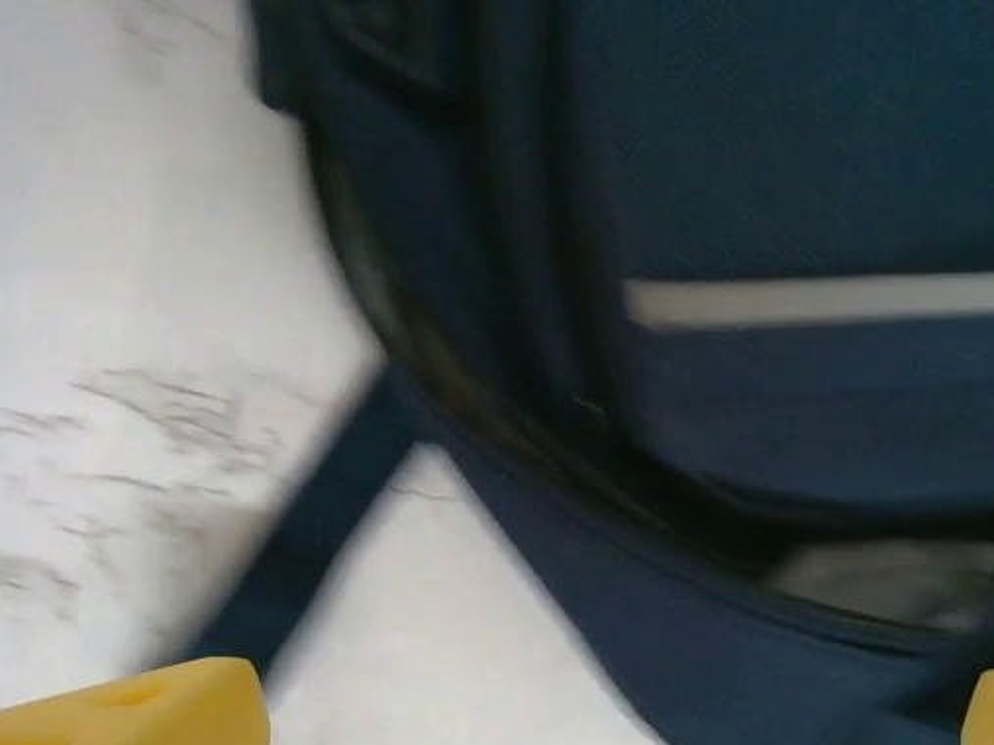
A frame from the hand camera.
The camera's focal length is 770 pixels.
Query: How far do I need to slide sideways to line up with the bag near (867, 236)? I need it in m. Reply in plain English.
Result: The lateral offset of the bag near (867, 236) from the gripper fingertips is 0.067 meters right.
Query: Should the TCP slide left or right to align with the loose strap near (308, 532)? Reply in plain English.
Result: In this image, the loose strap near (308, 532) sits on the gripper's left.
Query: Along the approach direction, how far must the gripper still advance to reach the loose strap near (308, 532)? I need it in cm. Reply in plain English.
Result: To be level with the loose strap near (308, 532), the gripper must still advance 10.4 centimeters.
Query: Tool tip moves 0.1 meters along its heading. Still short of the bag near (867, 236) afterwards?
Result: Yes.
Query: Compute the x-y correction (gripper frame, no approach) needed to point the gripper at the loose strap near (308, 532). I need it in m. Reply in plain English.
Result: To center the loose strap near (308, 532) on the tool axis, the gripper moves 0.085 meters left and 0.045 meters down.
